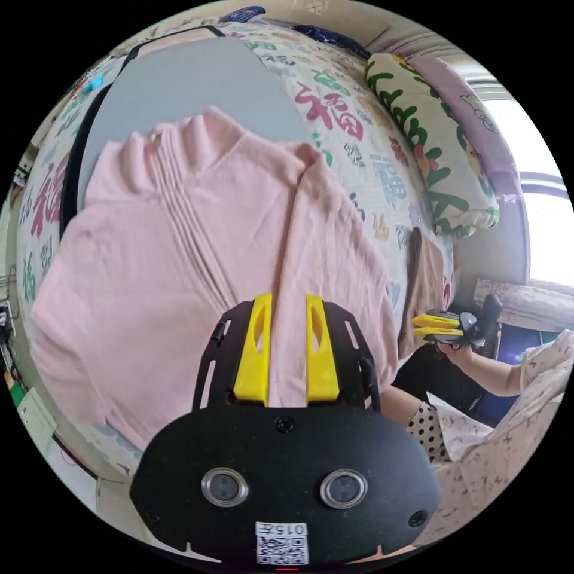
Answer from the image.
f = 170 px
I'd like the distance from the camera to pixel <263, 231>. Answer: 25.0 centimeters
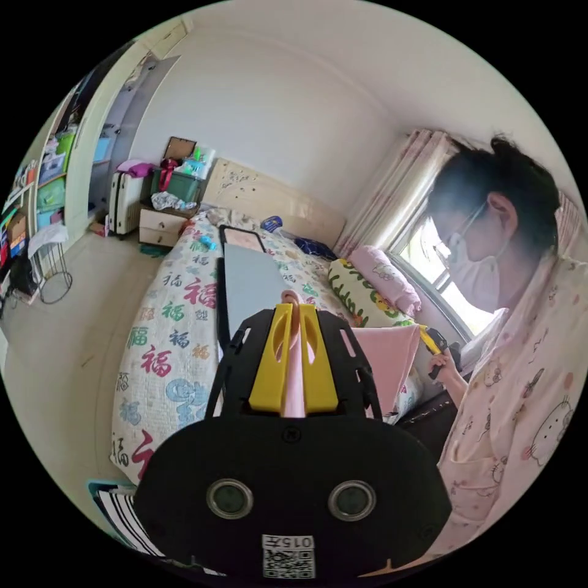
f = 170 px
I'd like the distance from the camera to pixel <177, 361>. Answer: 54.4 centimeters
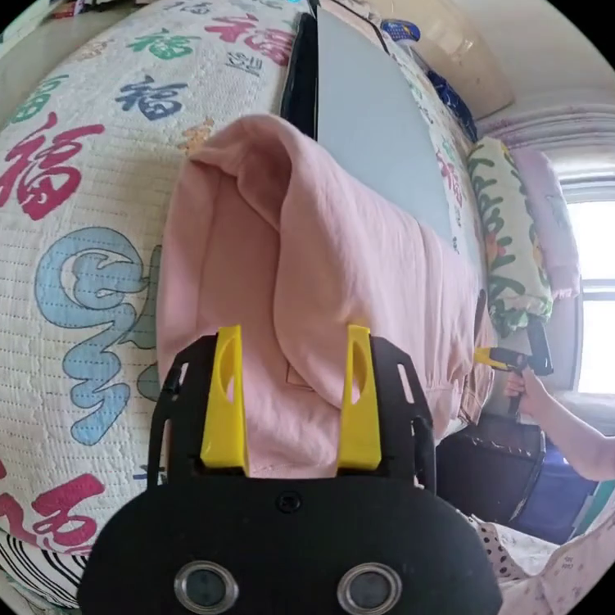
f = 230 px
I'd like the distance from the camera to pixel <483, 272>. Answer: 88.3 centimeters
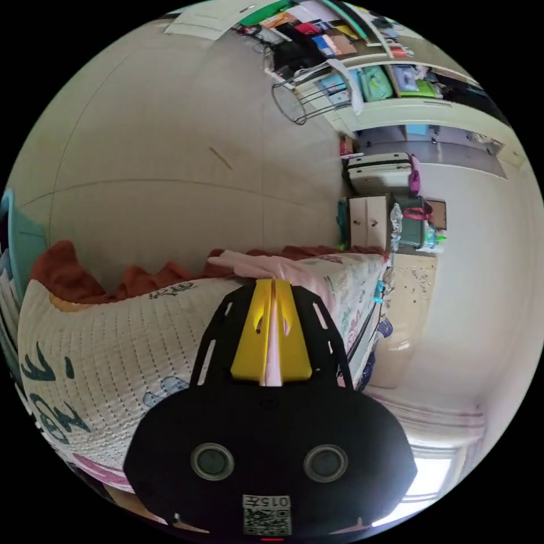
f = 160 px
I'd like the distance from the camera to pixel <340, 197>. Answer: 161.4 centimeters
